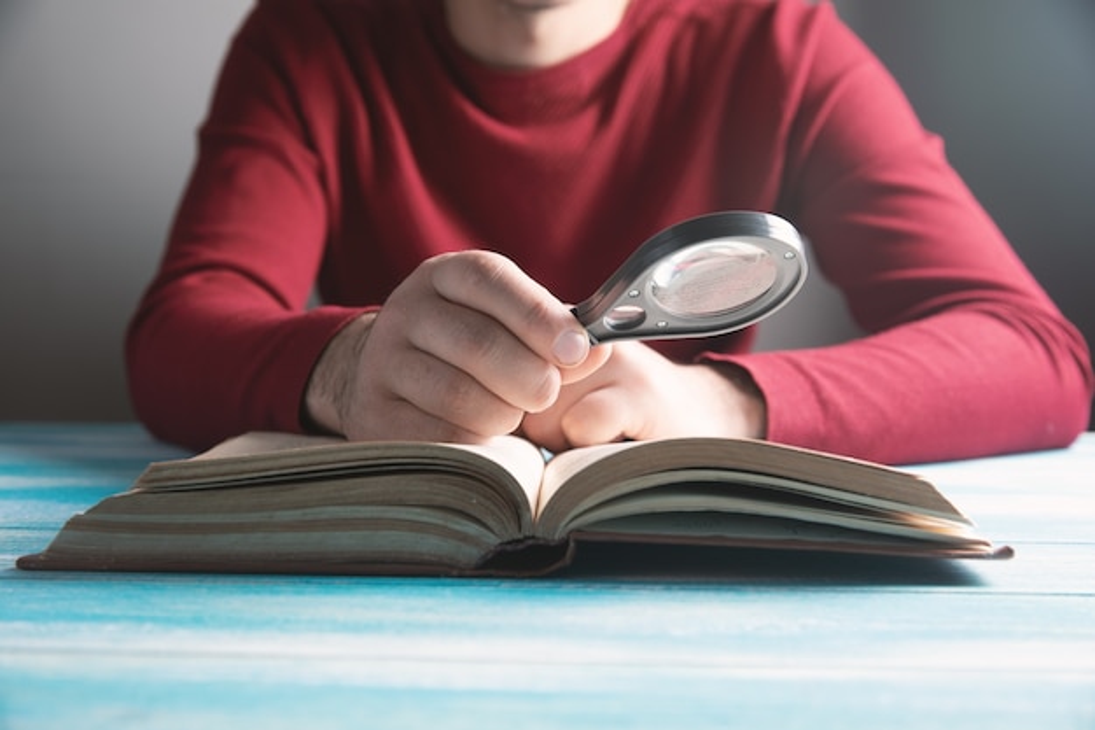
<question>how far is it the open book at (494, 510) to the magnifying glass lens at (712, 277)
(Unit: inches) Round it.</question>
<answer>5 in.</answer>
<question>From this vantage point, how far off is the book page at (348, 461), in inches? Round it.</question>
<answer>29 in.</answer>
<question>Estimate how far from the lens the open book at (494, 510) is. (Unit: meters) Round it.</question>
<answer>0.72 m.</answer>
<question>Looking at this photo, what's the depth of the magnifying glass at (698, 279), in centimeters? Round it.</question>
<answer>76 cm.</answer>
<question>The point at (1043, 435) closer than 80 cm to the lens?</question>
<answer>Nope.</answer>
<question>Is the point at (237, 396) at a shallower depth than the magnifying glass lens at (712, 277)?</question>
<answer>Nope.</answer>
